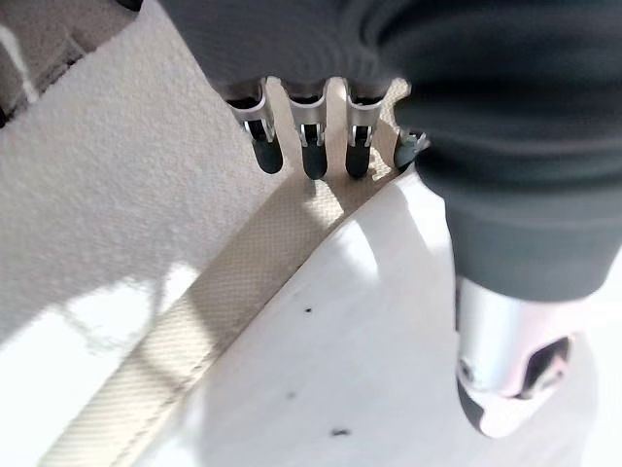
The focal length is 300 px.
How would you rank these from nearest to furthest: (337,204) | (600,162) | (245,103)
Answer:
(600,162) → (245,103) → (337,204)

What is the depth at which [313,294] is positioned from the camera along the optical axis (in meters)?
0.167

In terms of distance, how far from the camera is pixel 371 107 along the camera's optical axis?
0.140 meters

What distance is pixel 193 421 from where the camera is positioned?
0.163m

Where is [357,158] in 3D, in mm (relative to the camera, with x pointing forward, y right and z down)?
(175, 23, -53)

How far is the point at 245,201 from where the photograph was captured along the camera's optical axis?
20.0cm

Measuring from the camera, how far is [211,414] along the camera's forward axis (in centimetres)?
16.3

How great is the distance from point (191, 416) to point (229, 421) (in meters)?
0.021

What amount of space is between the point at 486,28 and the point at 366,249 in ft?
0.427

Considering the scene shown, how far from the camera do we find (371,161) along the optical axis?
193 mm

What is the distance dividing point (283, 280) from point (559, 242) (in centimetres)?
13.2

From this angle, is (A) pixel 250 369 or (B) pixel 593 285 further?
(A) pixel 250 369

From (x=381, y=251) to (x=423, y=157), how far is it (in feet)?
0.340

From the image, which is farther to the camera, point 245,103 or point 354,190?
point 354,190

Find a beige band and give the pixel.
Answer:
(193,321)

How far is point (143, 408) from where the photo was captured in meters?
0.167

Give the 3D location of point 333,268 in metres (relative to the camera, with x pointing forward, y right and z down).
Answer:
(0.169, 0.009, 0.010)

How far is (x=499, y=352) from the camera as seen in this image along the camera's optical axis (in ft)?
0.283
